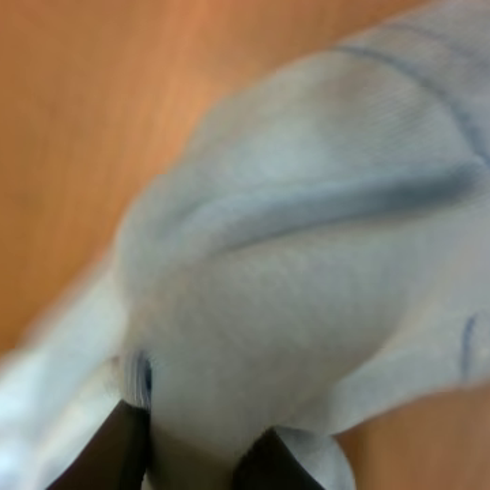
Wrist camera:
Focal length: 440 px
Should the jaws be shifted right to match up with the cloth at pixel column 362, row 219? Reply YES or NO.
YES

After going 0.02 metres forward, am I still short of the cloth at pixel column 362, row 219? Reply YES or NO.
YES

